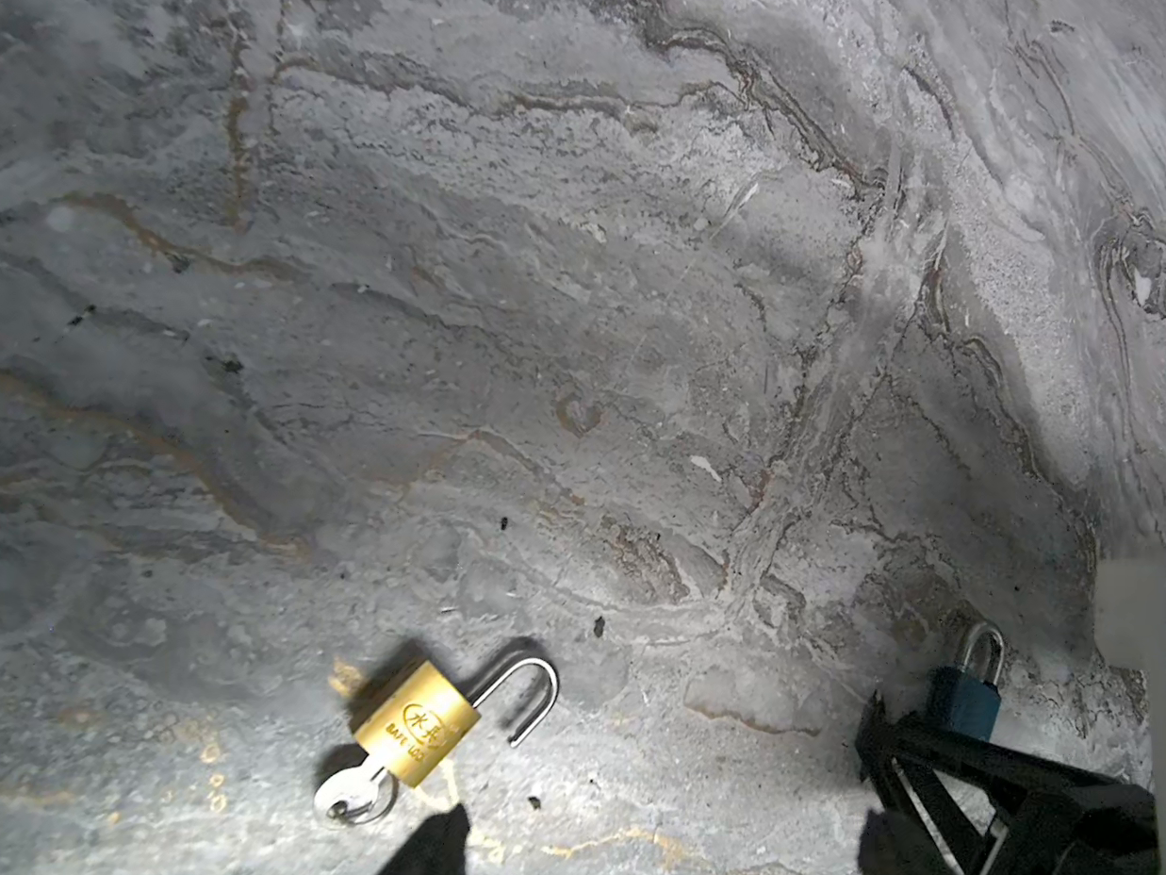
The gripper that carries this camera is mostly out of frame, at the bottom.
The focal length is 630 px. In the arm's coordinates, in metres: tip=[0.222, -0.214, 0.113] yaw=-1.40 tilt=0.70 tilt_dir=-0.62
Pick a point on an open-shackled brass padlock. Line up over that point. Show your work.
Open-shackled brass padlock: at (410, 733)
Spot straight below the gripper: (477, 682)
Offset right in the image ≈ -0.020 m
Offset up in the image ≈ -0.008 m
Image right, in the arm's axes = (cos(yaw), sin(yaw)) = (cos(-1.40), sin(-1.40)) = (0.170, -0.985)
Image up, in the arm's axes = (-sin(yaw), cos(yaw)) = (0.985, 0.170)
Move = offset right * image right + offset up * image up = -0.020 * (0.170, -0.985) + (-0.008) * (0.985, 0.170) = (-0.011, 0.018) m
New position = tip + move = (0.222, -0.214) + (-0.011, 0.018) = (0.211, -0.196) m
Distance to move = sqrt((-0.011)^2 + 0.018^2) = 0.021 m
Lined up already (within 0.02 m)? 0.021 >= 0.02, so no
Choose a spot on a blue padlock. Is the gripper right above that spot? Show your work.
Blue padlock: at (962, 698)
Spot straight below the gripper: (477, 682)
Offset right in the image ≈ 0.210 m
Offset up in the image ≈ -0.035 m
Image right, in the arm's axes = (cos(yaw), sin(yaw)) = (cos(-1.40), sin(-1.40)) = (0.170, -0.985)
Image up, in the arm's axes = (-sin(yaw), cos(yaw)) = (0.985, 0.170)
Move = offset right * image right + offset up * image up = 0.210 * (0.170, -0.985) + (-0.035) * (0.985, 0.170) = (0.001, -0.213) m
New position = tip + move = (0.222, -0.214) + (0.001, -0.213) = (0.223, -0.427) m
Distance to move = sqrt(0.001^2 + (-0.213)^2) = 0.213 m
Lined up (within 0.02 m)? 0.213 >= 0.02, so no
